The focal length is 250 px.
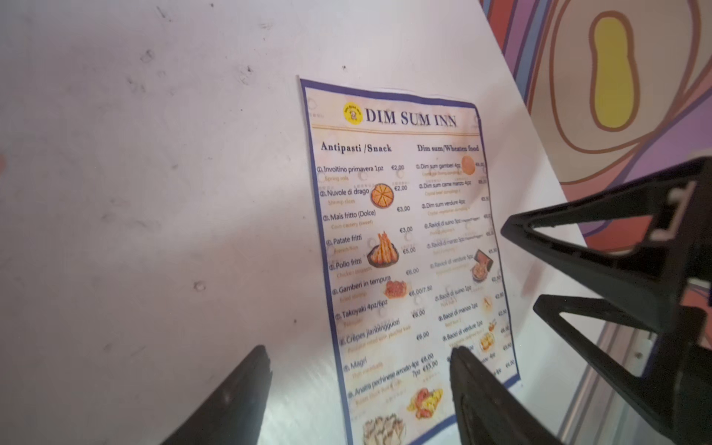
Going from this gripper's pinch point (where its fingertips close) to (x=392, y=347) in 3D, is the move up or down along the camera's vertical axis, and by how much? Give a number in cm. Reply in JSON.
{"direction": "down", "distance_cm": 2.0}

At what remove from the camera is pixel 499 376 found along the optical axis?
7.22 inches

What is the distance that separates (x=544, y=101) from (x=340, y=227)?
10.80 inches

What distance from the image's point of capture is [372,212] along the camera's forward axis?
0.151 m

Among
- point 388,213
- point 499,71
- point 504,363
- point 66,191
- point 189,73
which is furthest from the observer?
point 499,71

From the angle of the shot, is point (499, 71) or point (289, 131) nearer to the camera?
point (289, 131)

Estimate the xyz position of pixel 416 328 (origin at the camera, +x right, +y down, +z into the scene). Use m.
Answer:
(0.037, 0.064, 0.156)

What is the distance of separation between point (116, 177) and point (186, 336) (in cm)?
6.8

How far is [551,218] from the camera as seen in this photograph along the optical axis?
0.484ft

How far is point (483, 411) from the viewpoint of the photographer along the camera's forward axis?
0.236ft

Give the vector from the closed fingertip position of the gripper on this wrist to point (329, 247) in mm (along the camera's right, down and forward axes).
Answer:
(-16, -36, 41)

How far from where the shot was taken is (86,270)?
0.094 meters

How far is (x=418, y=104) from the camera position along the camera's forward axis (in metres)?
0.176

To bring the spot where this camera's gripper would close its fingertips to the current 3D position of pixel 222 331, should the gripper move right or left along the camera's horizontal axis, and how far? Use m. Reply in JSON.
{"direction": "left", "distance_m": 0.060}

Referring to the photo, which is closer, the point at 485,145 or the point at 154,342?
the point at 154,342

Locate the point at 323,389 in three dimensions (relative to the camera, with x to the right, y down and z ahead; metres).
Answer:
(-0.018, 0.082, 0.127)

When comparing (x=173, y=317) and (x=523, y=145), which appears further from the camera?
(x=523, y=145)

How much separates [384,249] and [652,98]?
0.264 metres

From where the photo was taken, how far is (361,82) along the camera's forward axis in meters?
0.157

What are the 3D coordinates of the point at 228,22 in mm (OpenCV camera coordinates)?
(-65, -94, 126)

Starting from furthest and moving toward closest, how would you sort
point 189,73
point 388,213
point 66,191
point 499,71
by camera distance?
point 499,71 → point 388,213 → point 189,73 → point 66,191

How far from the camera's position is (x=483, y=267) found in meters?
0.187

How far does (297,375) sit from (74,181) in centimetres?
12.0

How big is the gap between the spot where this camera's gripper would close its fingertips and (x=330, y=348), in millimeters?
41

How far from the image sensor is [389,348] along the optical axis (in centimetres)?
14.6

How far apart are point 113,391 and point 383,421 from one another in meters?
0.125

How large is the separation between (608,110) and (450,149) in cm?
18.0
